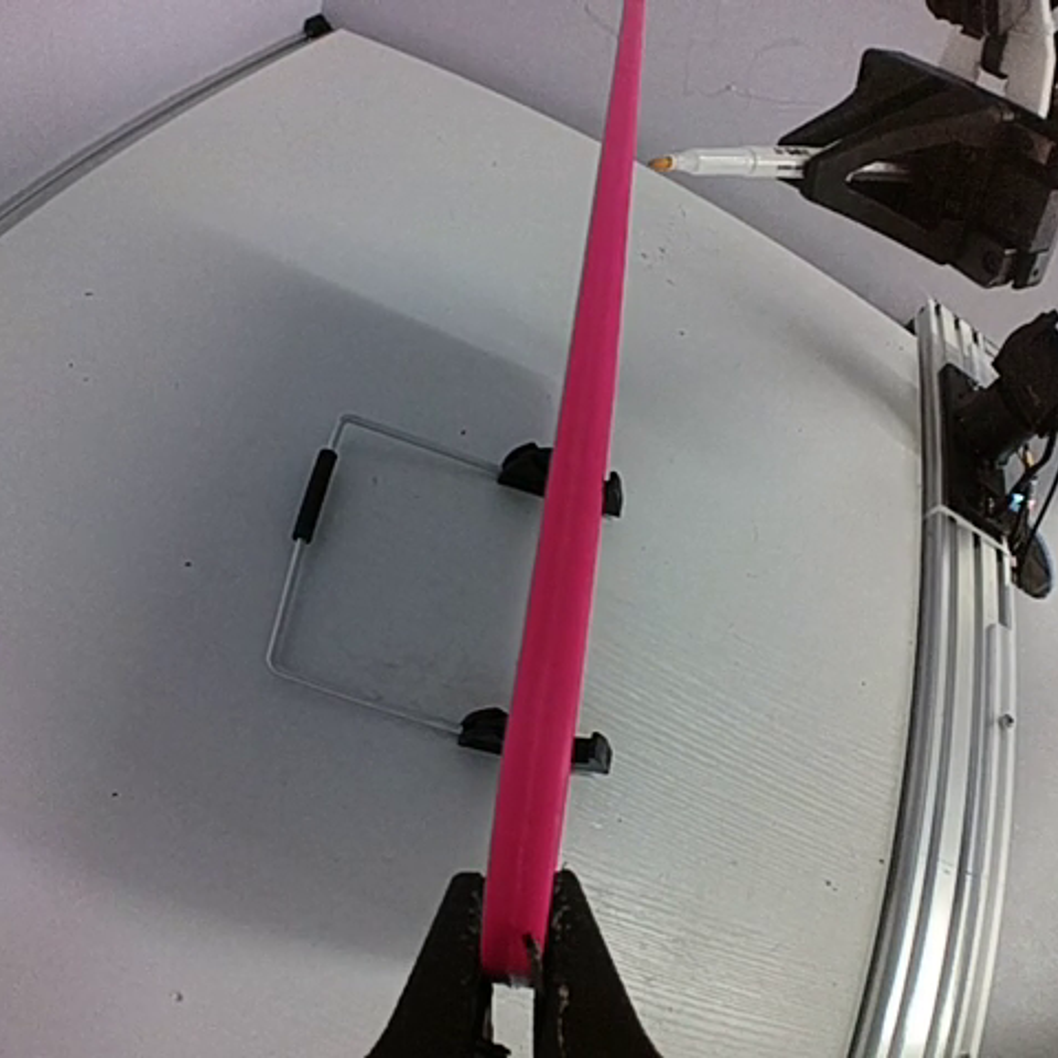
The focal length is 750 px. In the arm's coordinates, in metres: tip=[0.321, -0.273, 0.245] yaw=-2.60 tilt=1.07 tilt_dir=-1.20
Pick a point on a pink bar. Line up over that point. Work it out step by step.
Pink bar: pixel (527, 827)
Going straight down, the gripper lands at: (354, 938)
Offset right in the image ≈ -0.010 m, ignoring height (the point only appears right of the landing spot because of the viewpoint)
Offset up in the image ≈ 0.003 m
Image right, in the arm's axes = (cos(yaw), sin(yaw)) = (cos(-2.60), sin(-2.60)) = (-0.857, -0.516)
Image up, in the arm's axes = (-sin(yaw), cos(yaw)) = (0.516, -0.857)
Move = offset right · image right + offset up · image up = -0.010 · (-0.857, -0.516) + 0.003 · (0.516, -0.857) = (0.010, 0.003) m
Target = tip + move = (0.321, -0.273) + (0.010, 0.003) = (0.331, -0.270) m
Length of the move = √(0.010² + 0.003²) = 0.010 m
Lined up before the move (within 0.02 m)? 0.010 < 0.02, so yes
